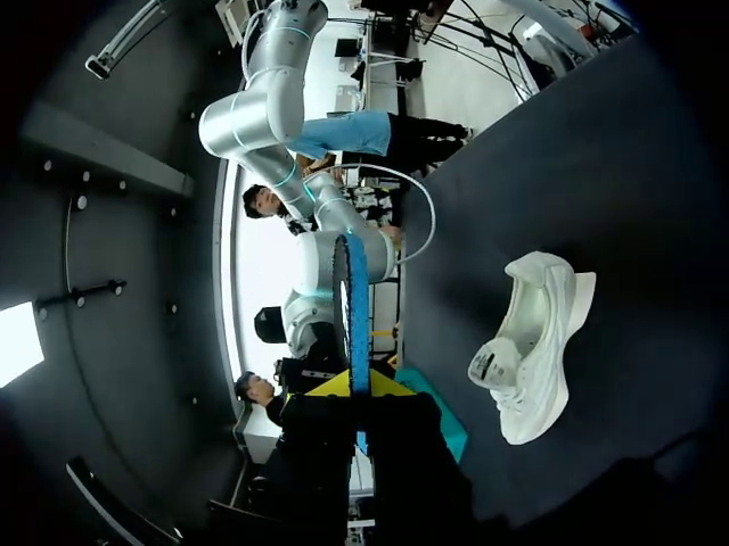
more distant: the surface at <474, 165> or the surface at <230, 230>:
The surface at <230, 230>
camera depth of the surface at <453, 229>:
0.58 m
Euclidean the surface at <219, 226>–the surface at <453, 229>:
2.93 m
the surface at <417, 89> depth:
2.50 m
